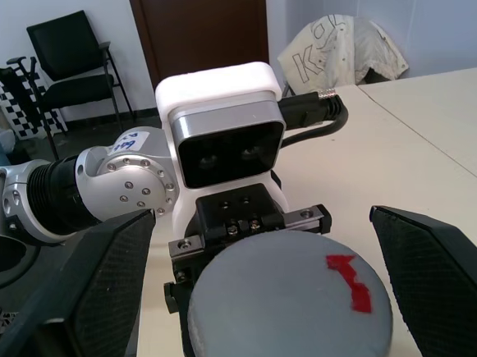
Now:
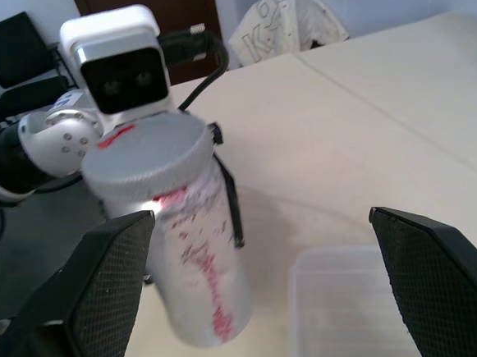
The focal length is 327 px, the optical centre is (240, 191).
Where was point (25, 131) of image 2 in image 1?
[81, 172]
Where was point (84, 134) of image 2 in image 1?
[147, 183]
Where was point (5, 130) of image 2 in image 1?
[59, 165]
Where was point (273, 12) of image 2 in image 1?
[329, 34]
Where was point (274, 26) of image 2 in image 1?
[328, 48]
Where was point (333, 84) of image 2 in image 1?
[403, 128]
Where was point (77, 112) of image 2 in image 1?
[143, 158]
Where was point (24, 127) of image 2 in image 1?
[81, 167]
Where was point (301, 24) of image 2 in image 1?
[358, 50]
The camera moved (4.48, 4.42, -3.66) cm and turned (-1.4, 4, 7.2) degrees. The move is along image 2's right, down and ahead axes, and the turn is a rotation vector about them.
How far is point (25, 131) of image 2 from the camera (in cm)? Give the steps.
Same point in image 1: (81, 172)
Lens distortion: small
Corrected for the turn = (81, 172) rotated by (1.4, -4, -7.2) degrees = (50, 185)
Shift in y = 185 - 131 = 54 px
Pixels from centre = 185 - 191 = -6 px
Depth = (focal length · move down - pixels from centre · move ahead) / shift = (327 · 4.42 - (-6) · (-3.66)) / 54 = (1445.34 - 21.96) / 54 = 1423.38 / 54 = 26.4 cm
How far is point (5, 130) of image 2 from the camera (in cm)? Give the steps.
Same point in image 1: (59, 165)
Lens distortion: small
Corrected for the turn = (59, 165) rotated by (1.4, -4, -7.2) degrees = (25, 181)
Shift in y = 181 - 130 = 51 px
Pixels from centre = 181 - 191 = -10 px
Depth = (focal length · move down - pixels from centre · move ahead) / shift = (327 · 4.42 - (-10) · (-3.66)) / 51 = (1445.34 - 36.6) / 51 = 1408.74 / 51 = 27.6 cm
